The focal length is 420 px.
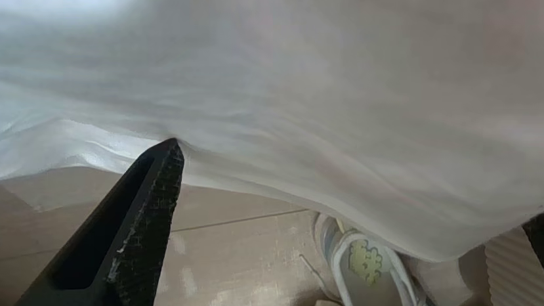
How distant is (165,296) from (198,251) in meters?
0.077

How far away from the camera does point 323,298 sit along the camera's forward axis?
0.587 metres

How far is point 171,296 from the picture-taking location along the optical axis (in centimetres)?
58.9

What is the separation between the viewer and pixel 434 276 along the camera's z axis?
0.535 meters

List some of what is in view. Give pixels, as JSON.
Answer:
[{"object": "duvet", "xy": [315, 71]}]

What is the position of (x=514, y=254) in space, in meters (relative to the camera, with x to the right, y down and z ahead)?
(0.243, 0.101, 0.398)

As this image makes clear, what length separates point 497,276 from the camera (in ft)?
1.464

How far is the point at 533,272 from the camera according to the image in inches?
14.37

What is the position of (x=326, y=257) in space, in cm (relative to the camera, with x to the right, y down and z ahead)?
(6.9, 13.2, 52.5)

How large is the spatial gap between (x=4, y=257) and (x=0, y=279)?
3.1cm

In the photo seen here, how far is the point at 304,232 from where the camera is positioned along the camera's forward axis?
583mm

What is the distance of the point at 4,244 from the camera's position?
59.0cm

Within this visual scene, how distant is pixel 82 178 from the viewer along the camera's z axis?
1.874 feet
